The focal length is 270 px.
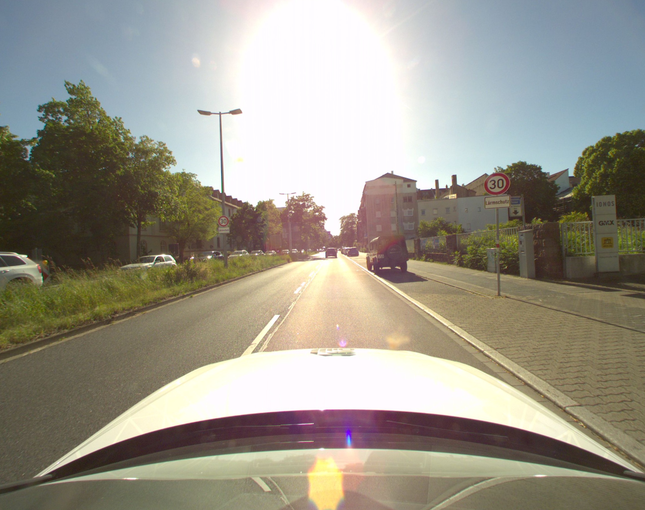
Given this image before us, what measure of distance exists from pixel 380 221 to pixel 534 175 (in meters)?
38.7

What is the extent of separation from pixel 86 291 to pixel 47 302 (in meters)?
0.67

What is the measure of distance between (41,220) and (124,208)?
404 inches

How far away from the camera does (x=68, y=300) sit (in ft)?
19.5

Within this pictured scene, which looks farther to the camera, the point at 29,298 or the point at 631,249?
the point at 631,249

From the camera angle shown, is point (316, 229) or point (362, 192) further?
point (362, 192)

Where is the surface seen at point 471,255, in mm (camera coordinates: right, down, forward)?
(7612, -7, 13535)

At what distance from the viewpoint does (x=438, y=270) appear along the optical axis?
1360 cm

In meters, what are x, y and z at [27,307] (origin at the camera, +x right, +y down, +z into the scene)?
(-5.49, 0.96, 5.20)

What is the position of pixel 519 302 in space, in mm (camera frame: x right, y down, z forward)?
(4493, 1059, 6067)

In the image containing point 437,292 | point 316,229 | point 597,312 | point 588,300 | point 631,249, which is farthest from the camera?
point 316,229

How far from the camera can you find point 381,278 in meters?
12.8

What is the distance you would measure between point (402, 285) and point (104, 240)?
2883 cm

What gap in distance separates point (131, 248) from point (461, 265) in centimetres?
4202

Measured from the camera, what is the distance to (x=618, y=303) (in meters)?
5.37

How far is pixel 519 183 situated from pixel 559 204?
16.7 meters

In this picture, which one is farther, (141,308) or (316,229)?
(316,229)

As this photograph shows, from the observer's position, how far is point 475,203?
67031 millimetres

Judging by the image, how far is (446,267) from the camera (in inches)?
596

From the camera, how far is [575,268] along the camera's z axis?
344 inches

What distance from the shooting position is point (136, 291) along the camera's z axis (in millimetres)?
7645

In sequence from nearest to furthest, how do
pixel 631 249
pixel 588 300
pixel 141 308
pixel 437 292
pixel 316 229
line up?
1. pixel 588 300
2. pixel 141 308
3. pixel 437 292
4. pixel 631 249
5. pixel 316 229

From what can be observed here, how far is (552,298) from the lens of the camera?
6.19 meters
